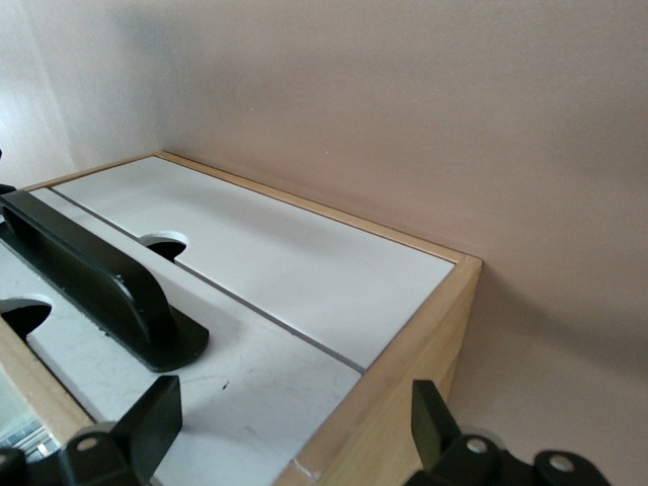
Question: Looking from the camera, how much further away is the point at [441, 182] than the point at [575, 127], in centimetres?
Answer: The point at [441, 182] sits 5.2 cm further back.

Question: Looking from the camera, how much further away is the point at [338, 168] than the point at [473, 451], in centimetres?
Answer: The point at [338, 168] sits 16.6 cm further back.

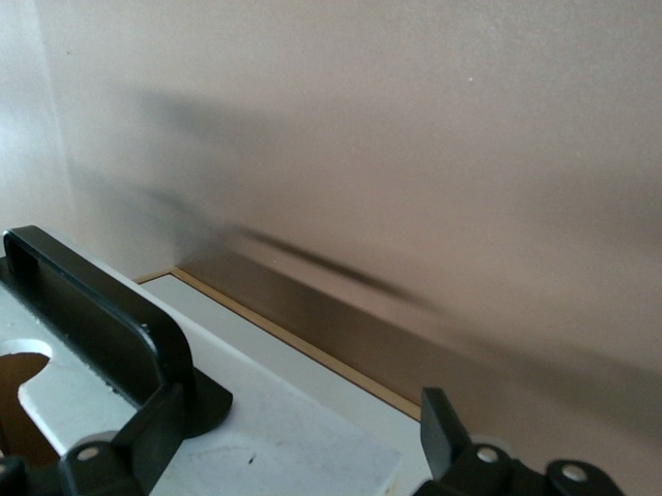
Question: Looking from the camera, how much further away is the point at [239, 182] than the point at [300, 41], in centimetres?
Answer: The point at [239, 182] sits 7.4 cm further back.

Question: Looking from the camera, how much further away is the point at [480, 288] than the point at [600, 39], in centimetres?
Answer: The point at [480, 288] sits 6.2 cm further back.

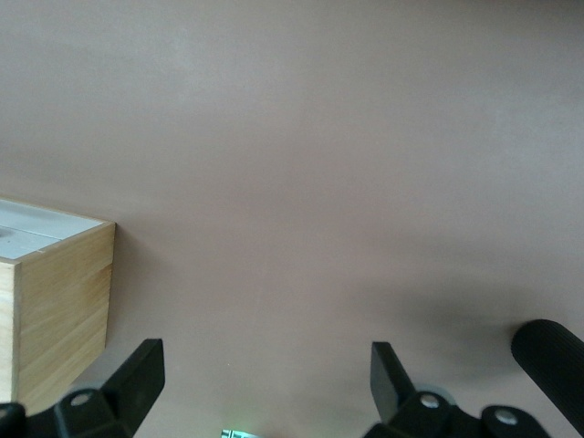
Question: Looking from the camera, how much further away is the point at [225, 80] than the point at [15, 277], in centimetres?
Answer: The point at [225, 80] sits 12.6 cm further back.

